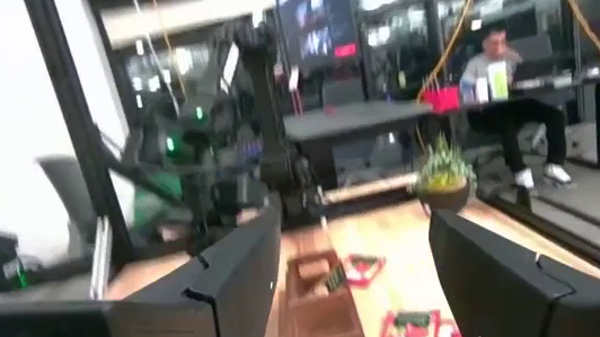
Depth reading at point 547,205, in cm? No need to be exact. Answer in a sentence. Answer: In this image, the depth of point 547,205 is roughly 245 cm.
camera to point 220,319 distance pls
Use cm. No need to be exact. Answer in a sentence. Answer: The z-distance from the camera to point 220,319 is 6 cm.
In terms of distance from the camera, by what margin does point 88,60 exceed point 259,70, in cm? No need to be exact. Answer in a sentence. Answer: Seen from the camera, point 88,60 lies further off than point 259,70 by about 302 cm.
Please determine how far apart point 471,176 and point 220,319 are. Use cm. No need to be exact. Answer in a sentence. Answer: The distance separating point 471,176 and point 220,319 is roughly 71 cm.
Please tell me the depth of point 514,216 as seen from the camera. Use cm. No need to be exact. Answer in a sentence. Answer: The distance between the lens and point 514,216 is 60 cm.
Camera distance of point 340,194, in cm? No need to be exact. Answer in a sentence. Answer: The distance between the lens and point 340,194 is 92 cm.
